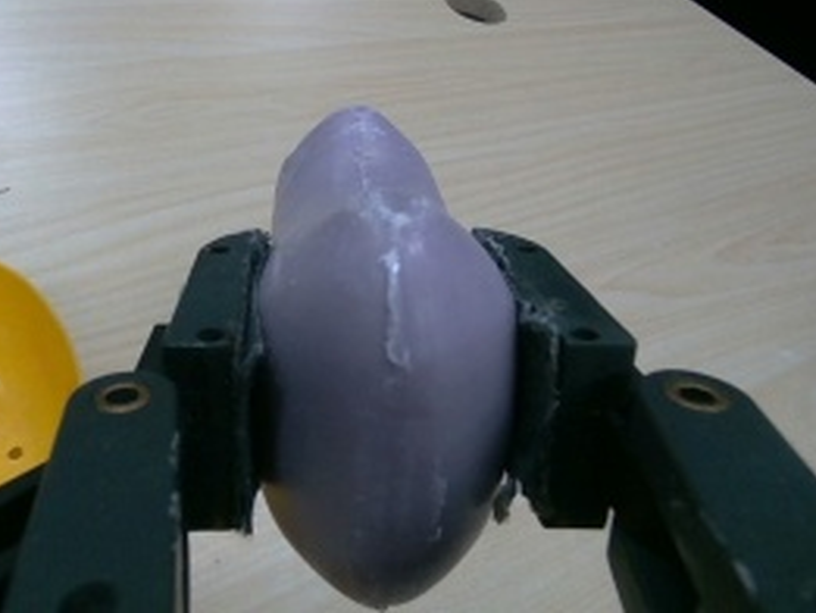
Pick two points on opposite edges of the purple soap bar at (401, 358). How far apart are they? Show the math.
True size: about 2.8 cm
Opposite edges: (270, 358), (511, 358)
Apparent size = 511 - 270 = 241 px
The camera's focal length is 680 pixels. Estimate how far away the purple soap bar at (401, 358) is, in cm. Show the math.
Depth = focal length * true size / apparent size = 680 * 2.8 / 241 = 7.9 cm
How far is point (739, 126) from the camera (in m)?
0.491
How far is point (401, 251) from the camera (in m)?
0.076
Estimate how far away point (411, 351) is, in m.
0.071
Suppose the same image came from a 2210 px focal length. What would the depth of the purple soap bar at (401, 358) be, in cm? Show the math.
Depth = focal length * true size / apparent size = 2210 * 2.8 / 241 = 25.7 cm
